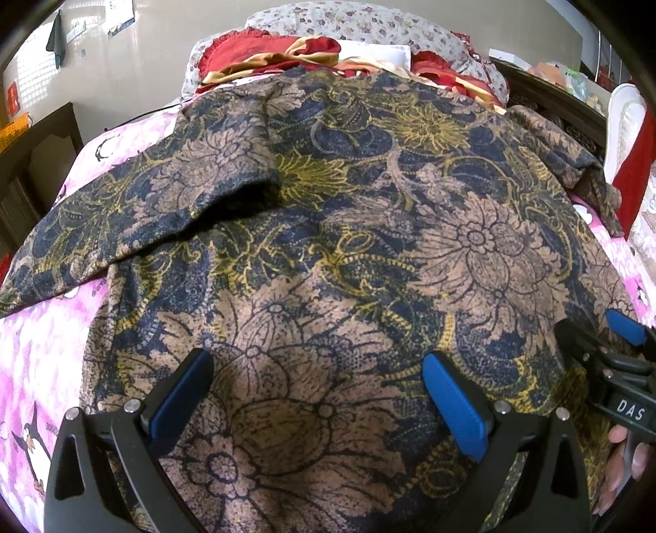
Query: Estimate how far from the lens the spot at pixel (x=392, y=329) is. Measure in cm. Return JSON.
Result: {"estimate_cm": 10.4}
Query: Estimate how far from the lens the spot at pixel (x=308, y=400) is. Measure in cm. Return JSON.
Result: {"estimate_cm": 8.7}
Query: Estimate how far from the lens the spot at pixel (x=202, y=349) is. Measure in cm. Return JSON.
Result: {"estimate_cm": 9.2}
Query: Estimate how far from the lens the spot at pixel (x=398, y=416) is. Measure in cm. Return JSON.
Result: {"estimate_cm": 8.2}
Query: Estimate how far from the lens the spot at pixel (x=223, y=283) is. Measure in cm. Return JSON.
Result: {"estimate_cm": 11.7}
